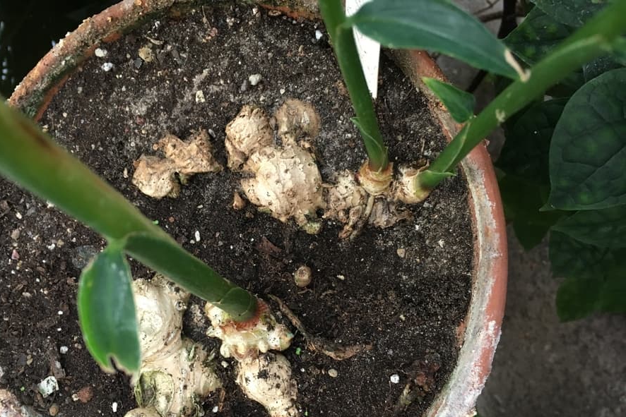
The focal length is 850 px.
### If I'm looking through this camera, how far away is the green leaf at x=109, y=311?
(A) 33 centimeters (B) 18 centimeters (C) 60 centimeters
A

